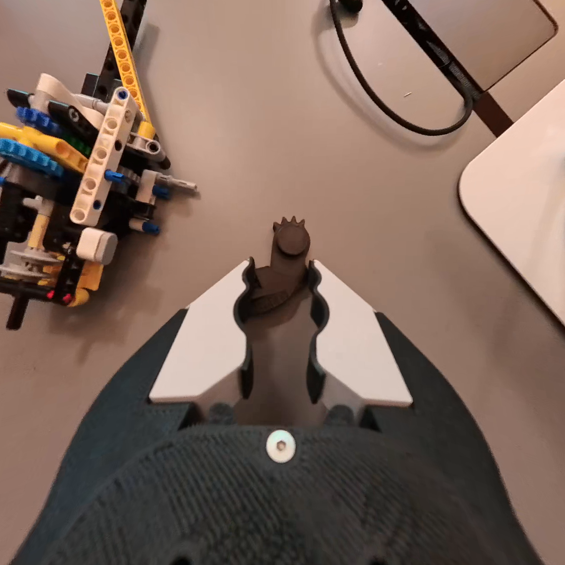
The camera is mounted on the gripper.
What's the z-distance of the spot at (247, 96) from the camera? Reply in plain English. -> Looks like 0.169 m.
how far away is the spot at (497, 389) from the camera in this shot
Reply in plain English. -> Estimated at 0.167 m.
I want to know how far the spot at (154, 387) is from the camera. Reply in plain English. -> I'd say 0.065 m.
What's the camera depth reading for the spot at (342, 115)? Reply in plain English. -> Its depth is about 0.174 m.
If I drew a straight line from the spot at (247, 96) to the spot at (497, 389), how long would it be? Reply in plain English. -> Straight line: 0.273 m.
